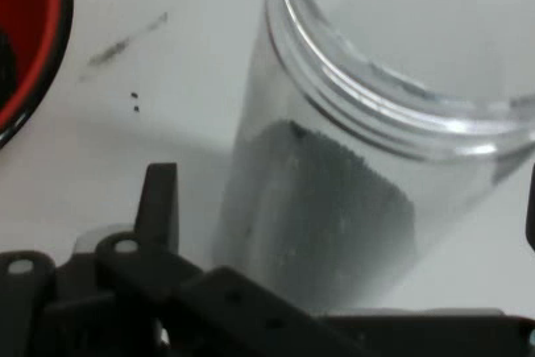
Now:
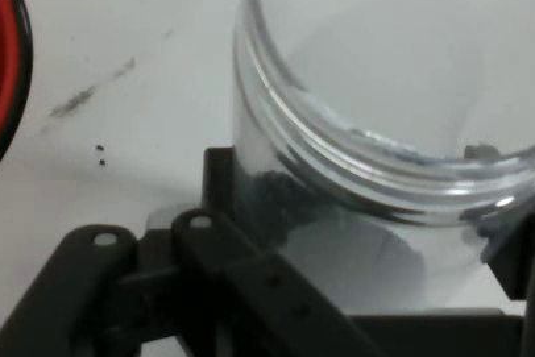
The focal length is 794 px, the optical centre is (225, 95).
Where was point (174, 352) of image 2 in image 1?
hidden
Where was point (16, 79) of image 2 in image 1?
[57, 22]
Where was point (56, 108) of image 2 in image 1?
[93, 58]
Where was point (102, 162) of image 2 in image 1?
[136, 109]
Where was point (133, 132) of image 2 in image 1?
[165, 81]
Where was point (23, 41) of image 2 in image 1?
out of view
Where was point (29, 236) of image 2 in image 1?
[67, 174]
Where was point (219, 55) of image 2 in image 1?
[247, 10]
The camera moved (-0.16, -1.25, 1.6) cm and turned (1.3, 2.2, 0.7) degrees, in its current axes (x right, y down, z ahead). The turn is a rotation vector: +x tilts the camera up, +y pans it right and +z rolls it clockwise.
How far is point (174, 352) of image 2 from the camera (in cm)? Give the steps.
Same point in image 1: hidden, so can't triangulate
Depth by eye ≈ 27.4 cm
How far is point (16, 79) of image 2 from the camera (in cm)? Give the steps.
Same point in image 1: (57, 22)
Lens distortion: small
Without the rotation = (57, 22) rotated by (-1.3, -2.2, -0.7) degrees = (24, 42)
Parallax in y = 42 - 79 = -37 px
Pixels from centre = 42 - 95 = -53 px
Depth = (focal length * move down - pixels from centre * move ahead) / parallax = (794 * (-1.25) - (-53) * 1.6) / (-37) = (-992.5 - (-84.8)) / (-37) = -907.7 / (-37) = 24.5 cm
